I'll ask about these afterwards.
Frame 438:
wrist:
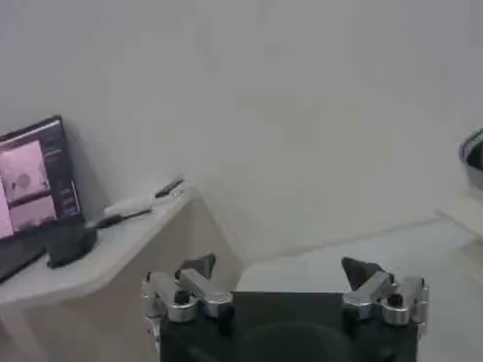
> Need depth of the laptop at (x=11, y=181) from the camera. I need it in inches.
31.6 inches.
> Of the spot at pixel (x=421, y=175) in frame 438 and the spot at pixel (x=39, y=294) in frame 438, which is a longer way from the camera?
The spot at pixel (x=421, y=175) in frame 438.
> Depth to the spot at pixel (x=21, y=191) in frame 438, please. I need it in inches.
31.2 inches.
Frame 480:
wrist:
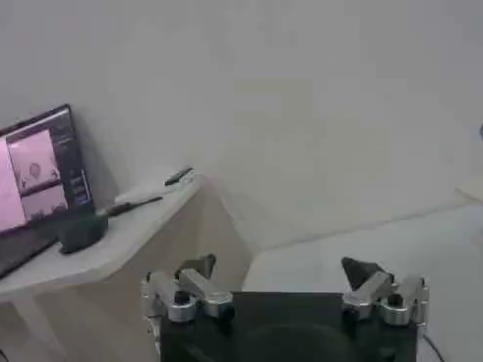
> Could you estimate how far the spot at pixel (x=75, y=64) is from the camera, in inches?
29.0 inches.
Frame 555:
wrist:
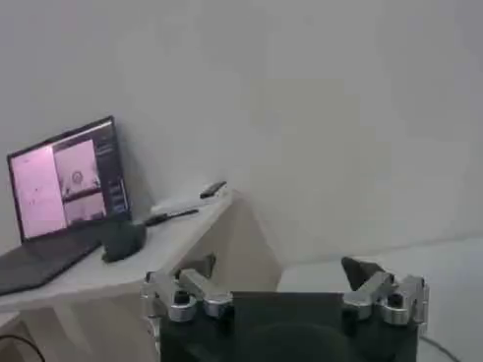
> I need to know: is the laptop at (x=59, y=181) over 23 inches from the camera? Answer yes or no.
Yes.
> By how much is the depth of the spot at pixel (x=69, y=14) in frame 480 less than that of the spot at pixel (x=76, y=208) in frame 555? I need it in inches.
4.8 inches.
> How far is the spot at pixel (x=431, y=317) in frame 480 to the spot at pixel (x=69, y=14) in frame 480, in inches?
33.9 inches.
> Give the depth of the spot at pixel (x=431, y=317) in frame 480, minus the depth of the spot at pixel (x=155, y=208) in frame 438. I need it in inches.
-9.6 inches.
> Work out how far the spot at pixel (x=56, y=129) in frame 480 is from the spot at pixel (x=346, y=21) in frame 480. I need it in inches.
26.0 inches.
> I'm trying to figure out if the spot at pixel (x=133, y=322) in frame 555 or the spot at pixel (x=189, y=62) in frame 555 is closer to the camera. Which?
The spot at pixel (x=189, y=62) in frame 555.
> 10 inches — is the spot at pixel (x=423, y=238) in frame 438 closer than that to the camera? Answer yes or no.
No.
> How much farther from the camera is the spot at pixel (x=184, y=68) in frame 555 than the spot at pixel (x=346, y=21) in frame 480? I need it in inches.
5.6 inches.
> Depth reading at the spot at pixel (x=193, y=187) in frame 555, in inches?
30.6 inches.
